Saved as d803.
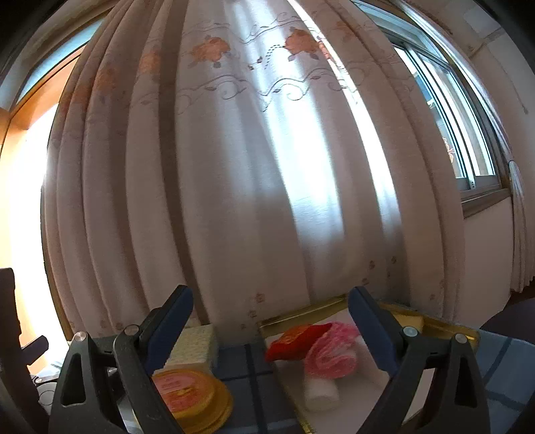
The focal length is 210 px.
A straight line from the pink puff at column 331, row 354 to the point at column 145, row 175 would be 0.381 m long.
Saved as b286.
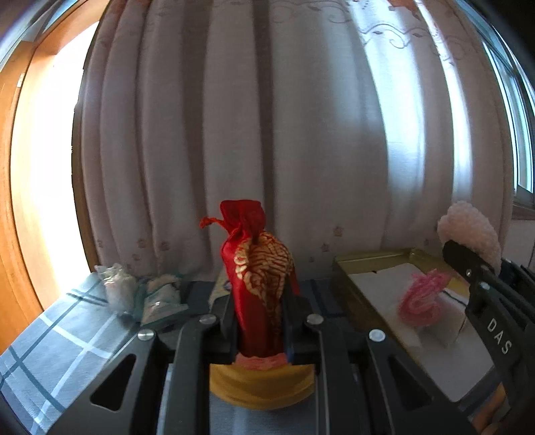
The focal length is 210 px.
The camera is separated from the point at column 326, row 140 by 0.273 m.
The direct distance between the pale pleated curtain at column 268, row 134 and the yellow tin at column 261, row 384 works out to 0.304 m.
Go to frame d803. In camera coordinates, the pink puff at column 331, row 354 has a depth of 0.176 m.
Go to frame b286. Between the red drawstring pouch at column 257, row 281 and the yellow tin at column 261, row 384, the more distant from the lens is the yellow tin.
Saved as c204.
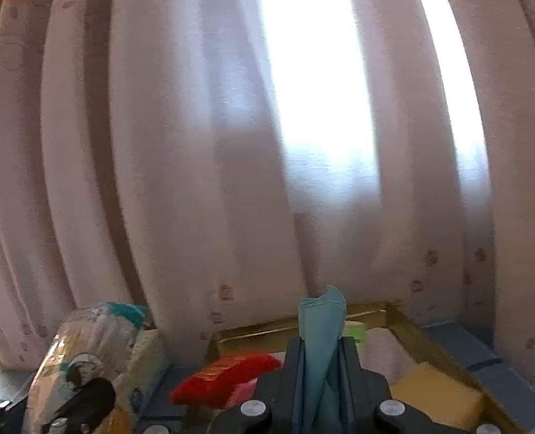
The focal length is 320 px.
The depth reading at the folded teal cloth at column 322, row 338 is 0.104 m.
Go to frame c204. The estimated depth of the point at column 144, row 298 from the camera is 0.364 m.
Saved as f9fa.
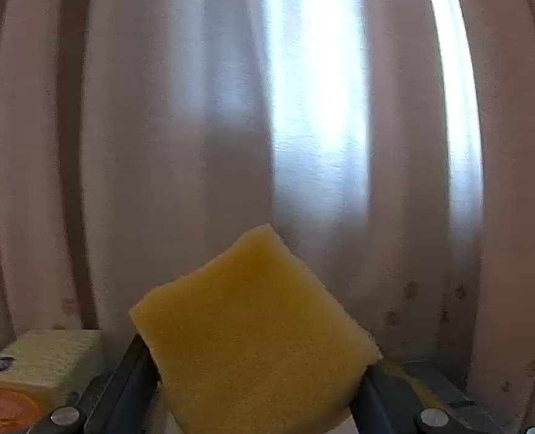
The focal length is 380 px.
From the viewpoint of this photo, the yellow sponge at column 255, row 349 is 0.096 m away.
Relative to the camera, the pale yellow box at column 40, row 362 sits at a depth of 0.269 m.
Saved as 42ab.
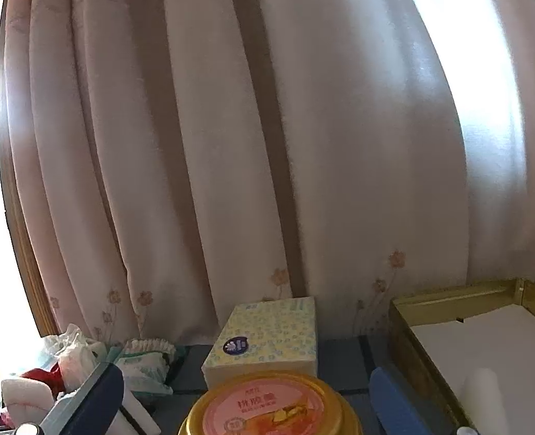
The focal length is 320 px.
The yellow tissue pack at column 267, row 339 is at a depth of 0.254 m.
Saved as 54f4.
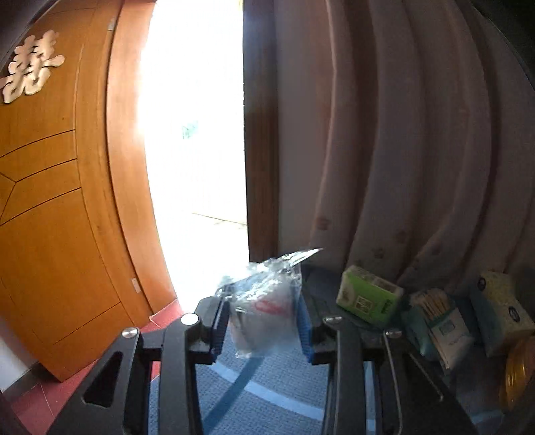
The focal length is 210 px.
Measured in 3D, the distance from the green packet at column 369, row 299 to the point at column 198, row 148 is 2.498 m.
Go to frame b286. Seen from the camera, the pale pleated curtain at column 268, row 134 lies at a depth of 0.283 m.
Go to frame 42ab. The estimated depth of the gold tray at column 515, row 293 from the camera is 0.298 m.
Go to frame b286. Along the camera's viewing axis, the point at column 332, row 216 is 0.319 m out.
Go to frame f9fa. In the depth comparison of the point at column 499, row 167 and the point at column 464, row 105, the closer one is the point at column 499, row 167.
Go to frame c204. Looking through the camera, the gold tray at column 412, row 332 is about 0.253 m away.
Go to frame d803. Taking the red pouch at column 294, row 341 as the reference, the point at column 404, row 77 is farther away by 0.120 m.
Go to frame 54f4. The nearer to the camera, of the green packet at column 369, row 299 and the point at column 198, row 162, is the green packet at column 369, row 299.
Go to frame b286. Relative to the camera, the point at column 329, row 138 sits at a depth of 0.272 m.
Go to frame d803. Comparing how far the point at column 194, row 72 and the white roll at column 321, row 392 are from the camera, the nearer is the white roll at column 321, row 392.
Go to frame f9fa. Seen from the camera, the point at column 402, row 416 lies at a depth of 0.073 m.
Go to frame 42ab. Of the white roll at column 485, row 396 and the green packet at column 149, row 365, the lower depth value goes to the white roll.
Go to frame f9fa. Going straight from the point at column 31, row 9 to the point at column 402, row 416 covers 0.448 m.
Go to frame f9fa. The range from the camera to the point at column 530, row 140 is 0.259 m.
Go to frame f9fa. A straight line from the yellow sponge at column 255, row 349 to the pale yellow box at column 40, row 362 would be 0.276 m long.
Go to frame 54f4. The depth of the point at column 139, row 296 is 0.951 m.
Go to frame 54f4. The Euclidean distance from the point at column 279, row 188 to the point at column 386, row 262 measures 0.194 m.
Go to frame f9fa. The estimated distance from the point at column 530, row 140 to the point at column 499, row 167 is 0.039 m.
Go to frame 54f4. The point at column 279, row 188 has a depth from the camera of 0.316 m.
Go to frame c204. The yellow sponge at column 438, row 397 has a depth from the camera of 0.157 m.
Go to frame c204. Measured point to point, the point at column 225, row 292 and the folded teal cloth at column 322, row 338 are 0.256 m apart.
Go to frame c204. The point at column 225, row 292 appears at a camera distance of 0.348 m.
